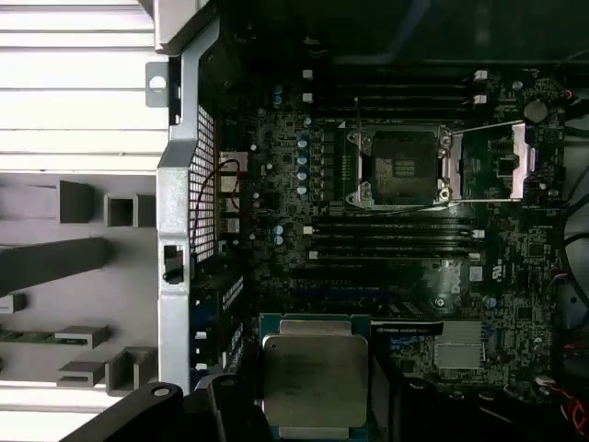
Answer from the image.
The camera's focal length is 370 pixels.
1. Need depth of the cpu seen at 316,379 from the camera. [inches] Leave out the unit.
5.6
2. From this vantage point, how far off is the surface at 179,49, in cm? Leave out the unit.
19.5
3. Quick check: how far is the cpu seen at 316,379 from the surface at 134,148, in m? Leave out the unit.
0.300
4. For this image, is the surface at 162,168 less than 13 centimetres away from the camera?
No.
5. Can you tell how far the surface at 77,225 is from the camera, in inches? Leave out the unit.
13.9
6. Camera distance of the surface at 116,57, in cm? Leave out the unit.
35.0
